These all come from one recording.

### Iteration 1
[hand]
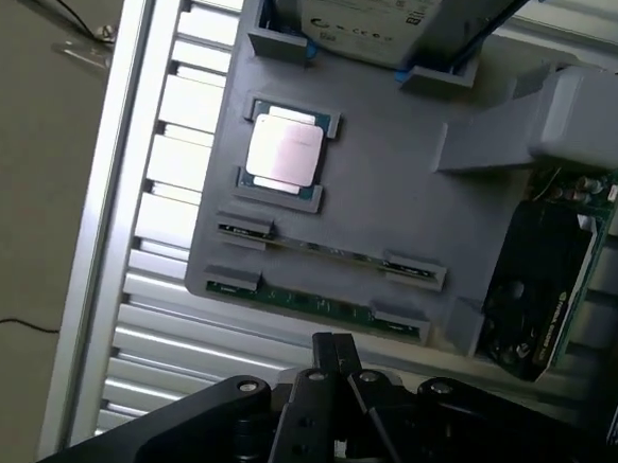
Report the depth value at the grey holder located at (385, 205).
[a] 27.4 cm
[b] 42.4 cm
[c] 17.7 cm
a
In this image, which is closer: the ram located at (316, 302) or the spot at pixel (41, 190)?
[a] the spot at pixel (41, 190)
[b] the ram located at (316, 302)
b
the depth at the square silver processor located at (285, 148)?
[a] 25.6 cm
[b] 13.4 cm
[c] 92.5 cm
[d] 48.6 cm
a

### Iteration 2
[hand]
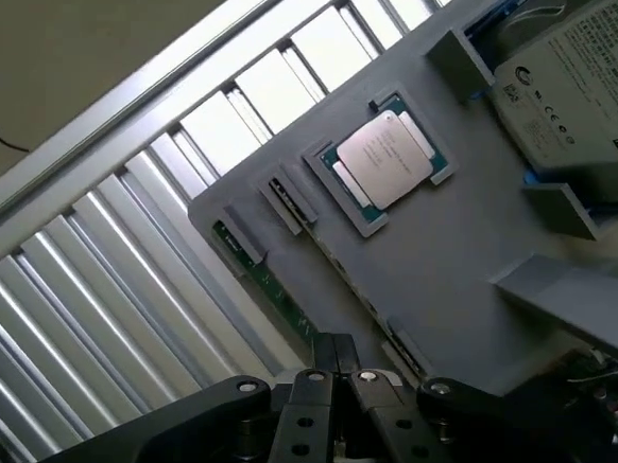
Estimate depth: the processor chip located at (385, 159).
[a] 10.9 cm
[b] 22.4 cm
b
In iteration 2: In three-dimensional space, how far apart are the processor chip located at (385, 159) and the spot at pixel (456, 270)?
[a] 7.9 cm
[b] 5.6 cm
a

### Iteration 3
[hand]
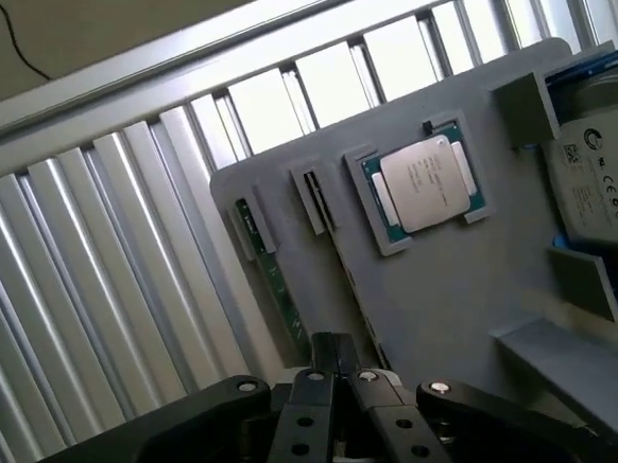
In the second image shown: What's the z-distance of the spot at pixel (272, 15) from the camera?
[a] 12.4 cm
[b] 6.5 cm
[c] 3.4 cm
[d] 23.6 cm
d
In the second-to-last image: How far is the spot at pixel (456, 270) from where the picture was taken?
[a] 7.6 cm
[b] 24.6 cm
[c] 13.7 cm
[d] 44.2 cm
b
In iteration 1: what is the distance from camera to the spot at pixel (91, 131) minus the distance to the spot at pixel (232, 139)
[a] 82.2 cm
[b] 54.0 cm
a
